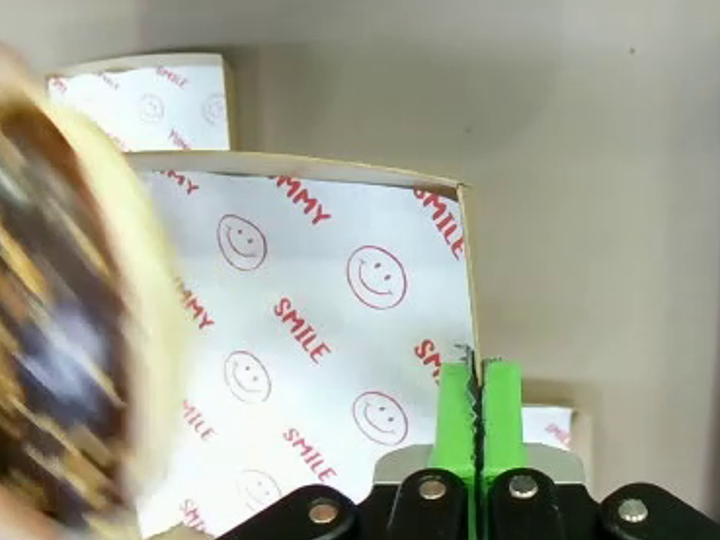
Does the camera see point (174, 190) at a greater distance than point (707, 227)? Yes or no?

No.

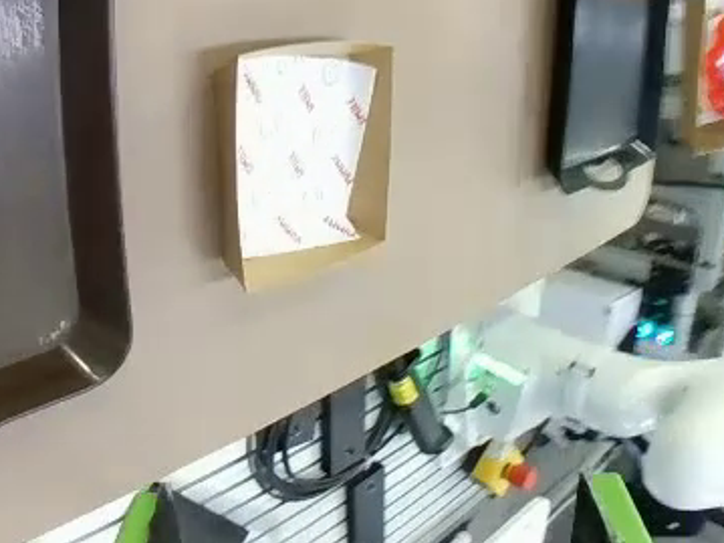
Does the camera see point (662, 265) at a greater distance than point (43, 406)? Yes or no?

Yes.

